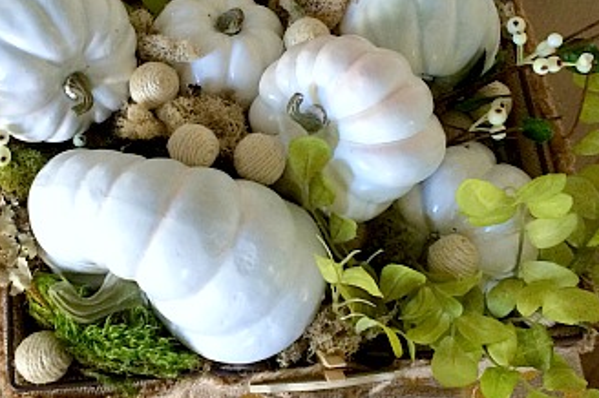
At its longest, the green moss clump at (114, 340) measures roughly 10.0cm.
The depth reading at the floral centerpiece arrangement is 85.1cm.
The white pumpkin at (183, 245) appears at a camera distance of 79.7cm.
